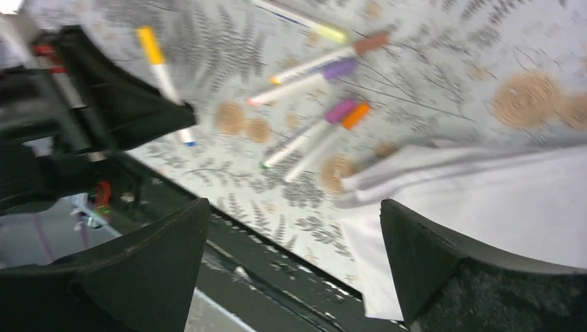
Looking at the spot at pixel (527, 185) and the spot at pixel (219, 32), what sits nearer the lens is the spot at pixel (527, 185).
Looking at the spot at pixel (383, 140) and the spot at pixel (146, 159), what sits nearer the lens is the spot at pixel (383, 140).
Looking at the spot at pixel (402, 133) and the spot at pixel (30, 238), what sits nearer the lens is the spot at pixel (402, 133).
